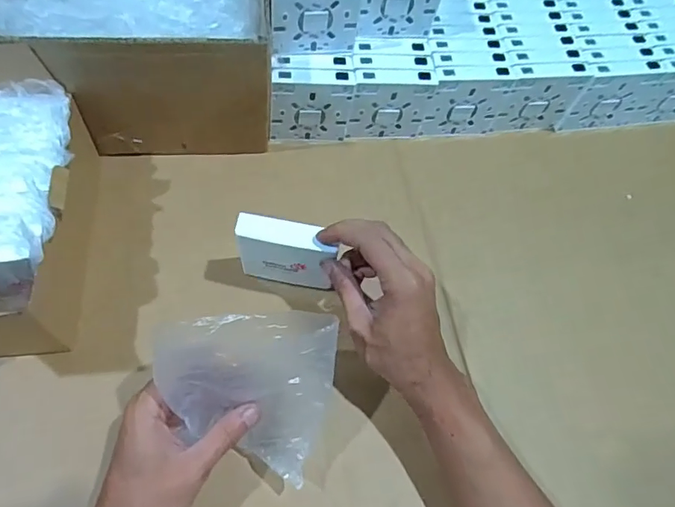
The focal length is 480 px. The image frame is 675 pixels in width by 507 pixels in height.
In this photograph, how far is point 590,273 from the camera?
1.666ft

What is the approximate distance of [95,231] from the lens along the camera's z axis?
1.516 feet

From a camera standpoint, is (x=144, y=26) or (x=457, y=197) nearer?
(x=144, y=26)

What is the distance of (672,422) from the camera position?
1.509 ft

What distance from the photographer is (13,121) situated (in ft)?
1.267

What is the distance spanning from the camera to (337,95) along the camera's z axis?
0.497 meters

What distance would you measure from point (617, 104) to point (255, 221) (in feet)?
1.509

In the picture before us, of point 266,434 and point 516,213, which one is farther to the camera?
point 516,213

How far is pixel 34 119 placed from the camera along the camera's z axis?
39.5 centimetres

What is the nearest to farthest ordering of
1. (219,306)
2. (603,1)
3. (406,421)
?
(406,421)
(219,306)
(603,1)

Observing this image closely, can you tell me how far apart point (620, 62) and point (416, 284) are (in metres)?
0.390

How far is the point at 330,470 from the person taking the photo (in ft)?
1.287

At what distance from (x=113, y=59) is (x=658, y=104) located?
0.610 metres

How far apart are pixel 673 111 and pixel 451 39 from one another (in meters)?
0.303

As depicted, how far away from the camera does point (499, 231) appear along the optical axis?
0.543 meters

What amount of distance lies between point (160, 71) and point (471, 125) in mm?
351

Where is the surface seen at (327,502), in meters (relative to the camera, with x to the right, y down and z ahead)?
(-0.009, 0.194, 0.383)

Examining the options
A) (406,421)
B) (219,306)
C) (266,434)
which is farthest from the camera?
(219,306)

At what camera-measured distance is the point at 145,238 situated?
0.466m

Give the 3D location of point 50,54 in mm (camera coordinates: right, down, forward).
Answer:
(-244, -168, 385)

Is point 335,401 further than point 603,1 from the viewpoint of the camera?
No

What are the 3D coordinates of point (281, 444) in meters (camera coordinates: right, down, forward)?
(-0.043, 0.141, 0.359)

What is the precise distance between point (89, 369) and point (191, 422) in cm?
13.5
